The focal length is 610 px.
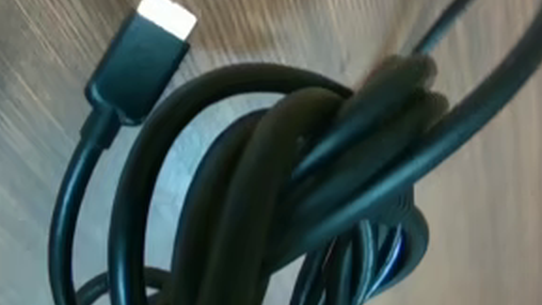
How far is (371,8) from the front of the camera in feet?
0.766

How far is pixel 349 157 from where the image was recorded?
0.356 feet

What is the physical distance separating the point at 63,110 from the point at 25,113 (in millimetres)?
13

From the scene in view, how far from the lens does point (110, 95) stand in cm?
18.5

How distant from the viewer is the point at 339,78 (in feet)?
0.816

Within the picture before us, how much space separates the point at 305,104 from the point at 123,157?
0.146m

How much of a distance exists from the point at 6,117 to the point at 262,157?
14.5 centimetres

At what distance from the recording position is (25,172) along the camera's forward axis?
225mm

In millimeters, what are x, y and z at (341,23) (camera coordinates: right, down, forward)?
(25, -48, 233)

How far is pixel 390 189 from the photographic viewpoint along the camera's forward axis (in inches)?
4.35

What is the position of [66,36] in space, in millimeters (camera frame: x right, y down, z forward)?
(-68, -39, 199)

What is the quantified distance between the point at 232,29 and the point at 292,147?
0.410 ft

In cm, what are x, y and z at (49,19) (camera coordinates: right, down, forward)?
(-7.2, -4.3, 19.3)

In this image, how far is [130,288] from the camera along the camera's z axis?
0.398 feet

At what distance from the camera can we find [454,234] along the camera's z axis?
340mm

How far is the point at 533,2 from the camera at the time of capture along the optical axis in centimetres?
25.8
